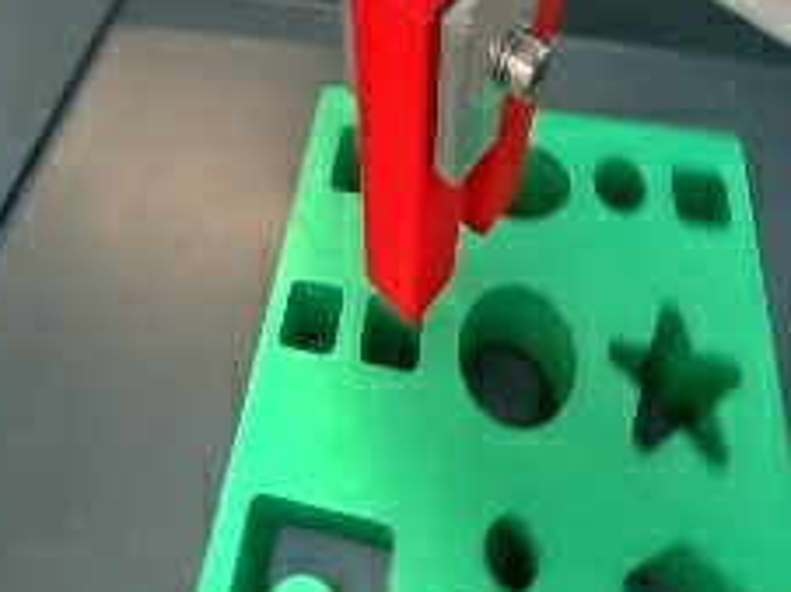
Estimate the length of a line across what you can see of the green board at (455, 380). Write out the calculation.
Real size ≈ 22.9 cm
Edges: (253, 380), (775, 380)
Size in pixels = 775 - 253 = 522 px
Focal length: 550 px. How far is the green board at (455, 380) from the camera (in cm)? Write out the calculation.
Distance = focal length · real size / size in pixels = 550 · 22.9 / 522 = 24.1 cm
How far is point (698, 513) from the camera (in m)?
0.214
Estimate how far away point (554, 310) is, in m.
0.256
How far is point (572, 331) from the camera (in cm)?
24.9
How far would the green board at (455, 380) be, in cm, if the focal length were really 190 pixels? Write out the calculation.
Distance = focal length · real size / size in pixels = 190 · 22.9 / 522 = 8.3 cm
